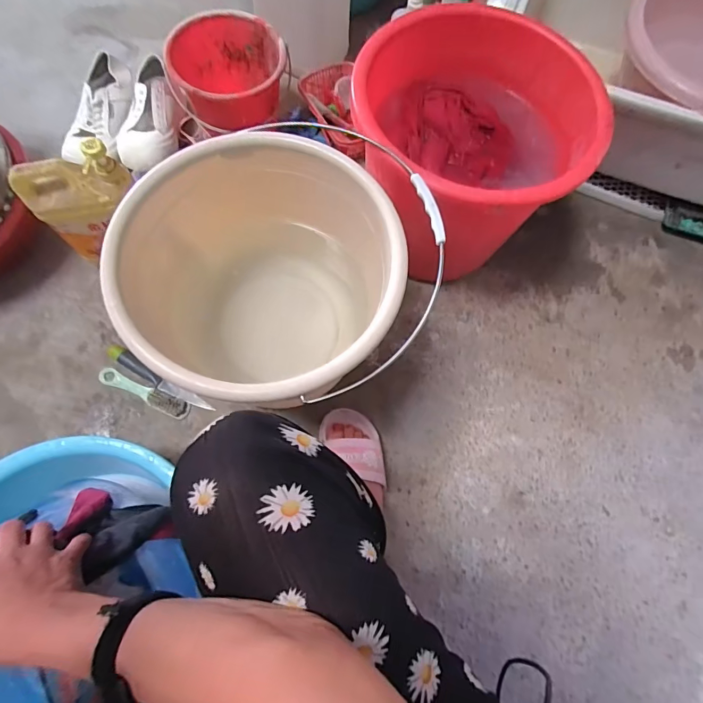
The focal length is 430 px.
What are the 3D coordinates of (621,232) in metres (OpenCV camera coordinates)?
(0.551, -0.244, 0.869)

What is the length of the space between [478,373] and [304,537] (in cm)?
56.3

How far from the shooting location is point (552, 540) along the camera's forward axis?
680 millimetres

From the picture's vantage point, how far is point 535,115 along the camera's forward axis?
2.205ft

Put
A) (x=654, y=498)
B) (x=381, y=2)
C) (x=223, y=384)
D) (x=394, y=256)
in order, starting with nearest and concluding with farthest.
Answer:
(x=223, y=384)
(x=394, y=256)
(x=654, y=498)
(x=381, y=2)

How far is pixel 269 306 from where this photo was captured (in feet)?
2.396

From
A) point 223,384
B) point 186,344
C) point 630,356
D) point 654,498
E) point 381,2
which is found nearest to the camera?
point 223,384

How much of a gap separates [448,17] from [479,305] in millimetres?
448

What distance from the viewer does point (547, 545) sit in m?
0.678

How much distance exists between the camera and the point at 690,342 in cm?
80.0

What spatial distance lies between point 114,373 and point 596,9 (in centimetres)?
115.0

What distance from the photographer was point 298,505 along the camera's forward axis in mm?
266

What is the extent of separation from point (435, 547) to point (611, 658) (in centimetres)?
29.5

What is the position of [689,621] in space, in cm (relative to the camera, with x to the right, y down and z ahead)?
(52.1, 41.6, 65.6)

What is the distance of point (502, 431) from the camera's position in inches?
28.67

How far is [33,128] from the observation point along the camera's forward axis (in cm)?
82.1

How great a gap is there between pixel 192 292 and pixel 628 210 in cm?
87.1

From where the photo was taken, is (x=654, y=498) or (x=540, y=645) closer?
(x=540, y=645)

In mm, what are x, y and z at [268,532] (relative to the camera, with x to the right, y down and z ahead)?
(-50, 108, 254)

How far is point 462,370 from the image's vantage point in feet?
2.481

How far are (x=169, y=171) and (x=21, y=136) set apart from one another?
54.3cm

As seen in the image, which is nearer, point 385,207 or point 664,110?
point 385,207
